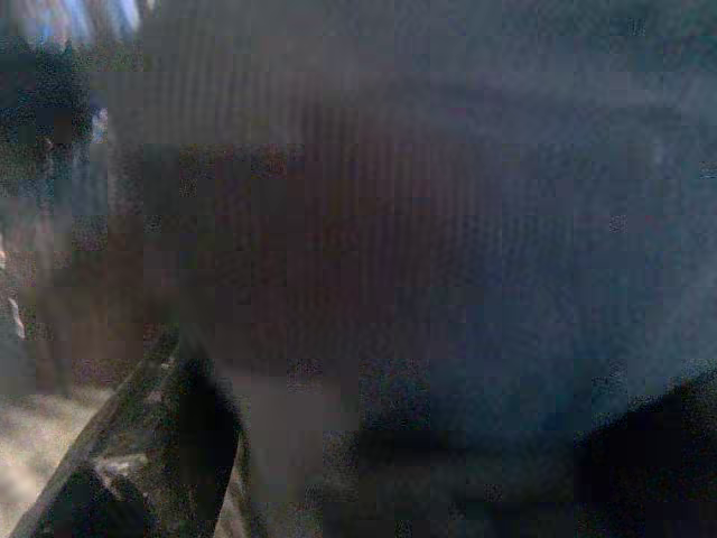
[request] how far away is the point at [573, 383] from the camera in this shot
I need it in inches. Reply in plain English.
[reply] The depth of the point at [573, 383] is 2.4in.
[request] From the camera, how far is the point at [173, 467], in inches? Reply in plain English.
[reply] The point at [173, 467] is at a depth of 2.4in.
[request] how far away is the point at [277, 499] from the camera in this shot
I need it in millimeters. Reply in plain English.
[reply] The point at [277, 499] has a depth from the camera of 68mm.
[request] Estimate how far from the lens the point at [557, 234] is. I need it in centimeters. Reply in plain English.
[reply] The camera is separated from the point at [557, 234] by 5.6cm.
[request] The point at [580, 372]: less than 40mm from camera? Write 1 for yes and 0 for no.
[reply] 0
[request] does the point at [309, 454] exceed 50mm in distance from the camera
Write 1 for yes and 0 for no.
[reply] 1
